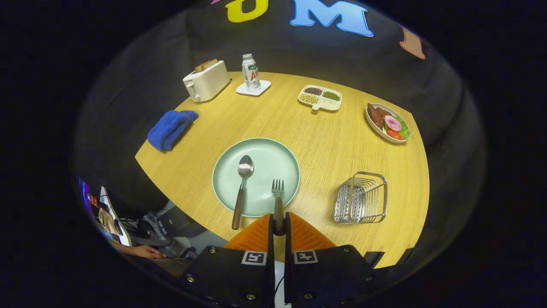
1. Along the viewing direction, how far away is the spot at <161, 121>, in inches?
roughly 14.8 inches
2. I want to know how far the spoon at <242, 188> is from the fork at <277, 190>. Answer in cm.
roughly 7.3 centimetres
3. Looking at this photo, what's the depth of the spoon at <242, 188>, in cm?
roughly 28.1 centimetres
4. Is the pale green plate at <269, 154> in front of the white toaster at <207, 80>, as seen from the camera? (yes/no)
yes
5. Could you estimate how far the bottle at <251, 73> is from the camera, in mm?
roughly 437 millimetres
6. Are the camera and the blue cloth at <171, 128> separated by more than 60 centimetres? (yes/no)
no
